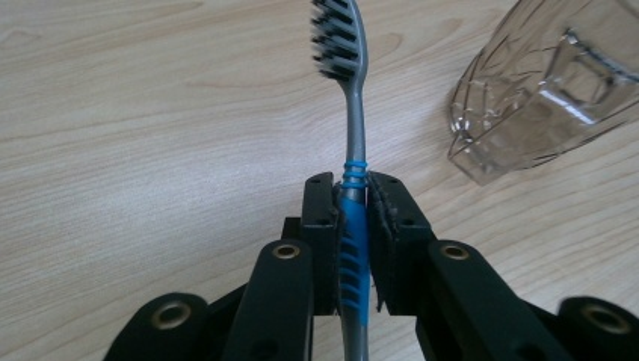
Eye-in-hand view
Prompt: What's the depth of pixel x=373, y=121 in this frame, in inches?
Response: It's about 7.6 inches away.

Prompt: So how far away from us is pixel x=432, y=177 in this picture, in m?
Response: Its depth is about 0.186 metres.

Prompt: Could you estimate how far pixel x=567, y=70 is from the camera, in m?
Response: That's 0.117 metres.

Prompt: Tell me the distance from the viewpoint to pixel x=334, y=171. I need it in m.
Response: The camera is 0.180 metres from pixel x=334, y=171.

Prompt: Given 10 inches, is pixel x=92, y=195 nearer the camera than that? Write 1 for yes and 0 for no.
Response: 1

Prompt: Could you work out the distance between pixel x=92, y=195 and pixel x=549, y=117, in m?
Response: Close to 0.206 metres.

